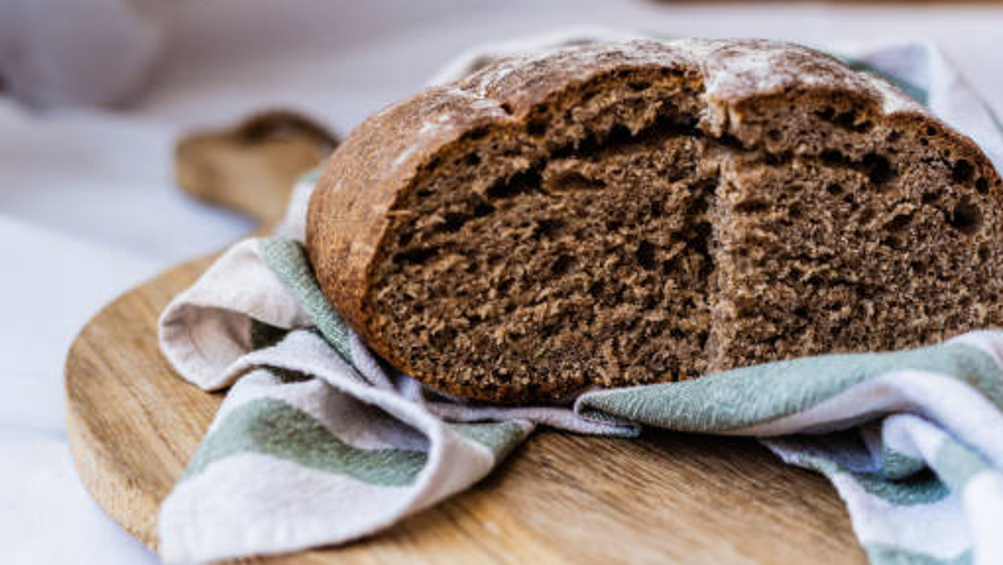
1. I'm wondering how far the spot at pixel (693, 111) is from the board handle at (252, 162).
Approximately 26.3 centimetres.
2. Need depth of the spot at pixel (250, 497) from the camera.
Approximately 37.3 centimetres.
3. From the camera, how far is the board handle?
Approximately 64.6 centimetres.
4. Depth to the spot at pixel (850, 241), please.
Approximately 43.5 centimetres.
5. Judging from the image, how far is the spot at pixel (850, 241) from the bread loaf at (655, 219)?
Approximately 5.0 centimetres.
6. Need depth of the bread loaf from the camera.
Approximately 43.9 centimetres.
7. Distance of the spot at pixel (541, 459) from the lens?
Approximately 41.3 centimetres.
